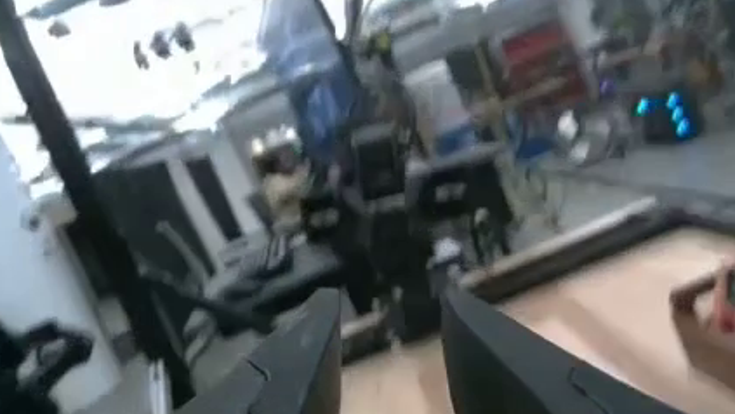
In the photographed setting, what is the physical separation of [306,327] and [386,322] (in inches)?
28.82

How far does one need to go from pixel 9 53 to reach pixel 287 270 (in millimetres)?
712

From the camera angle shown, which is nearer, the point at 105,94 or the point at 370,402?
the point at 370,402

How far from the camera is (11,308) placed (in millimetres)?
3744

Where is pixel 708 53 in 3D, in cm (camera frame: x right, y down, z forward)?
(253.2, -114.6, 432.7)

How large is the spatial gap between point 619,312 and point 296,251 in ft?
3.048

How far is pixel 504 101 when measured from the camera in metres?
4.766

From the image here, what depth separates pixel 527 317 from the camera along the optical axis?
0.706 metres

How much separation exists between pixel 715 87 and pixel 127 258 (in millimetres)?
4720

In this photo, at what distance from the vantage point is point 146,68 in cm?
412.3

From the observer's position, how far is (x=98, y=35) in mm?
4041

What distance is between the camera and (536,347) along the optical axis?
80 mm

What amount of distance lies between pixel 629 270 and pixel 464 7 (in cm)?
428.5

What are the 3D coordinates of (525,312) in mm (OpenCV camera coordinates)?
(197, 132, 720)

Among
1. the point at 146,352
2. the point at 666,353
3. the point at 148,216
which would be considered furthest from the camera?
the point at 148,216

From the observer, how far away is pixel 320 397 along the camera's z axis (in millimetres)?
76

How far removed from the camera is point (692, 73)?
437.2 cm

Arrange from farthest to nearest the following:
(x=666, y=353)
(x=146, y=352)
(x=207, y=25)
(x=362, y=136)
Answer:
(x=207, y=25)
(x=146, y=352)
(x=362, y=136)
(x=666, y=353)

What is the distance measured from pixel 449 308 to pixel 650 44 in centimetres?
499.0

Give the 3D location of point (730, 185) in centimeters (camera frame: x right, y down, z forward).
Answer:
(204.1, -12.2, 327.3)

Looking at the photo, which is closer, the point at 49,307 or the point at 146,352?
the point at 146,352

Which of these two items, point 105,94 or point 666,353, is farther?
point 105,94

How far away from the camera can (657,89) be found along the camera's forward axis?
4462 millimetres
